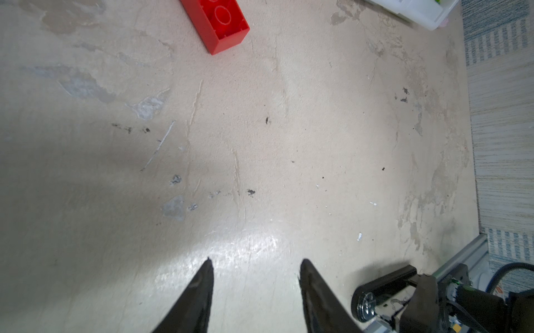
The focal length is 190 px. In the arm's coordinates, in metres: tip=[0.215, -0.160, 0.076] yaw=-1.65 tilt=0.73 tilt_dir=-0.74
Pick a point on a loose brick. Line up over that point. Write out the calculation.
Loose brick: pixel (220, 23)
Spot straight below the gripper: (215, 235)
Offset right in the image: about -0.007 m, ignoring height (the point only appears right of the landing spot because of the viewpoint)
Offset up in the image: about 0.150 m
Image right, in the arm's axes = (cos(yaw), sin(yaw)) = (cos(-1.65), sin(-1.65)) = (-0.079, -0.997)
Image up, in the arm's axes = (-sin(yaw), cos(yaw)) = (0.997, -0.079)
Move = offset right * image right + offset up * image up = -0.007 * (-0.079, -0.997) + 0.150 * (0.997, -0.079) = (0.150, -0.005) m
Target = tip + move = (0.215, -0.160) + (0.150, -0.005) = (0.365, -0.165) m
Distance to move = sqrt(0.150^2 + (-0.005)^2) = 0.150 m
Lined up before moving (within 0.02 m)? 0.150 >= 0.02, so no
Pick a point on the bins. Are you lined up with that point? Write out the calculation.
Bins: pixel (418, 14)
Spot straight below the gripper: (215, 235)
Offset right in the image: about 0.287 m
Offset up in the image: about 0.268 m
Image right, in the arm's axes = (cos(yaw), sin(yaw)) = (cos(-1.65), sin(-1.65)) = (-0.079, -0.997)
Image up, in the arm's axes = (-sin(yaw), cos(yaw)) = (0.997, -0.079)
Move = offset right * image right + offset up * image up = 0.287 * (-0.079, -0.997) + 0.268 * (0.997, -0.079) = (0.245, -0.307) m
Target = tip + move = (0.215, -0.160) + (0.245, -0.307) = (0.460, -0.467) m
Distance to move = sqrt(0.245^2 + (-0.307)^2) = 0.393 m
Lined up (within 0.02 m)? 0.393 >= 0.02, so no
